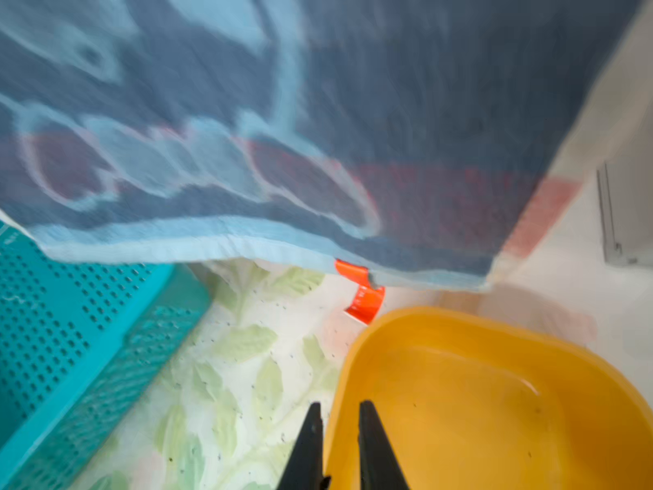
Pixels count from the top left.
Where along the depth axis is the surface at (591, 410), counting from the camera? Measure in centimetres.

15.3 centimetres

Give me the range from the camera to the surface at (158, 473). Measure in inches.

8.7 inches

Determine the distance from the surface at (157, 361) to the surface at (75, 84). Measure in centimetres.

20.5 centimetres

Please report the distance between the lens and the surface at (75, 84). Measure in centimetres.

9.7 centimetres

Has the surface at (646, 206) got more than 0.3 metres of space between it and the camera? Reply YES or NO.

NO

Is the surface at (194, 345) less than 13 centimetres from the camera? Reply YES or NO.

NO

